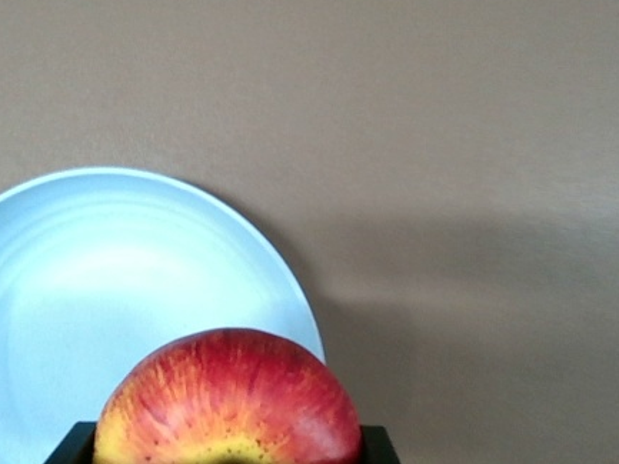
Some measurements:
Give the depth of the blue plate near x=60, y=311 relative to the camera. Use centimetres. Digits only.
=> 25.5
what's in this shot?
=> A red and yellow apple sits between dark gripper fingers at the bottom edge, with a light blue plate behind it on a plain brownish-grey surface.
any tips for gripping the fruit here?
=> grip gently so it doesn't bruise
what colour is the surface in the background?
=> brownish grey
The spot at pixel x=222, y=4 or the apple near x=225, y=461: which one is nearer the camera?
=> apple near x=225, y=461
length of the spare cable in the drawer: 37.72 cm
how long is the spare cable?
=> 37.72 cm
